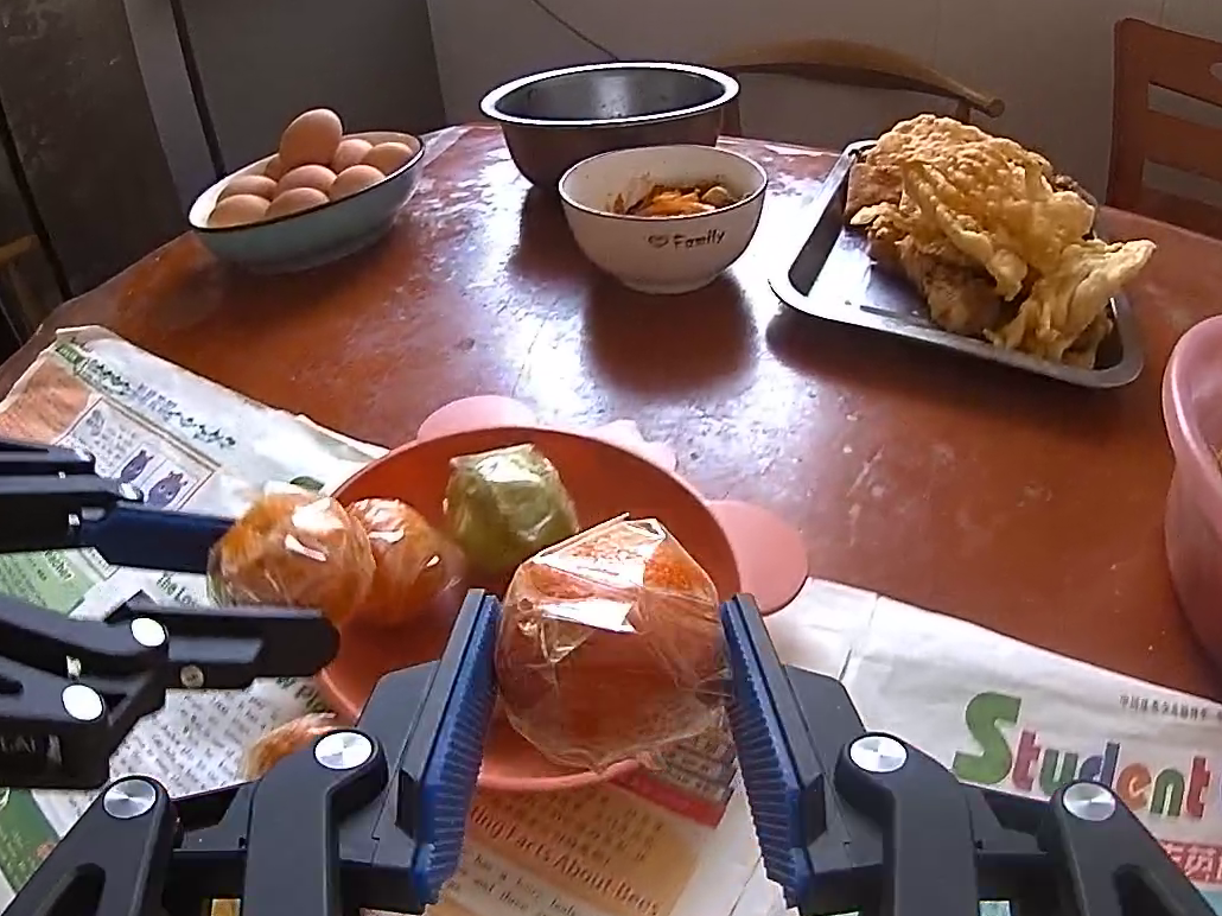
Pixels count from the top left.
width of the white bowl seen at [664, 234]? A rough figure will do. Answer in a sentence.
That'd be about 4 inches.
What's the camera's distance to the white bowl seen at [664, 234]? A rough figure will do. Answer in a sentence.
The camera is 14 inches from the white bowl seen at [664, 234].
